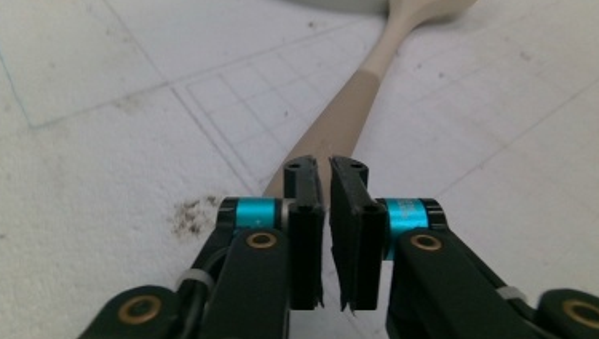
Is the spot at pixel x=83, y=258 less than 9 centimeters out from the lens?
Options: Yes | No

No

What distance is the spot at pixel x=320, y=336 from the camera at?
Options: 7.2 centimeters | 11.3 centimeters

11.3 centimeters

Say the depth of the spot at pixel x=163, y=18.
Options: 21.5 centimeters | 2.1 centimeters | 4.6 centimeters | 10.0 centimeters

21.5 centimeters

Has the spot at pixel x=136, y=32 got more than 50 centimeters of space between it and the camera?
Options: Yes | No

No

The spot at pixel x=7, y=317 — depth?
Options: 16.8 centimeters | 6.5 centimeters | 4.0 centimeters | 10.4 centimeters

10.4 centimeters

